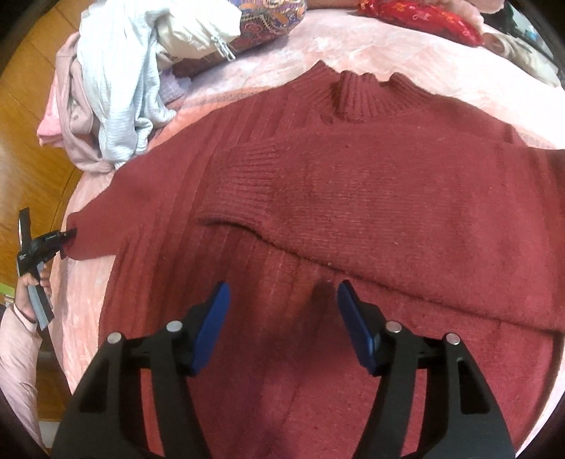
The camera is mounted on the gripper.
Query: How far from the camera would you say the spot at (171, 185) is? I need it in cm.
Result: About 20.9 centimeters.
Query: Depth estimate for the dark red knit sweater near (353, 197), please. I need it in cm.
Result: About 14.5 centimeters.
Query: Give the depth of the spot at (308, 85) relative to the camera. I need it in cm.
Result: About 20.0 centimeters.
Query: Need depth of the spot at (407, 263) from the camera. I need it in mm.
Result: About 120 millimeters.
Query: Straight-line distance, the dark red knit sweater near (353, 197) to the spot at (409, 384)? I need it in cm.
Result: About 12.2 centimeters.
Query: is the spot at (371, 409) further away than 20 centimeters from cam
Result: Nope.
